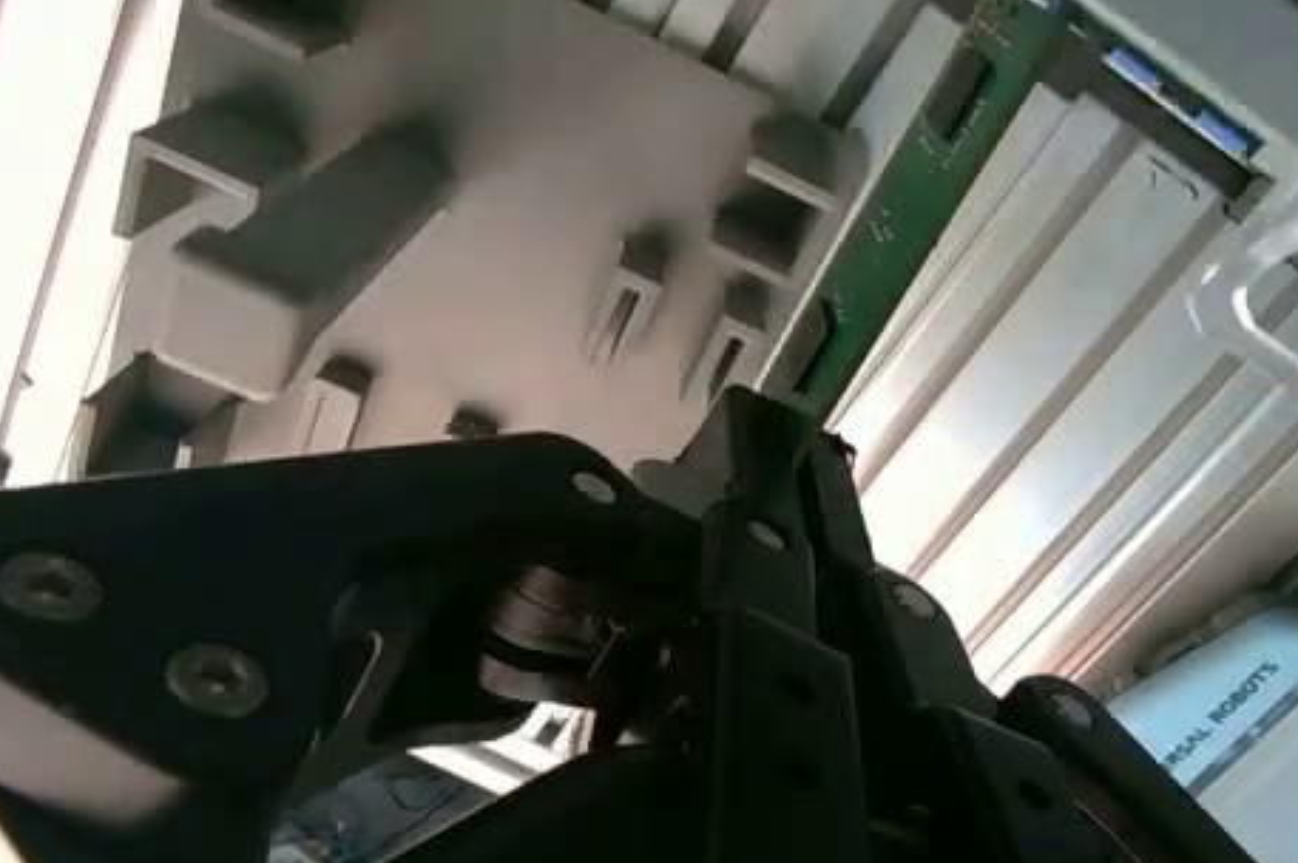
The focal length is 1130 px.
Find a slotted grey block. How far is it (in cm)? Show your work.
Location: (225, 146)
Endpoints: (123, 176), (299, 144)
Span in pixels = sqrt((299 - 123)^2 + (176 - 144)^2) = 179 px
Physical span: about 5.2 cm
Depth = focal length * physical span / span in pixels = 1130 * 5.2 / 179 = 32.8 cm
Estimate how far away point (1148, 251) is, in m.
0.360
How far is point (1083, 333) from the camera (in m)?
0.375
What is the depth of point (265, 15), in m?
0.301
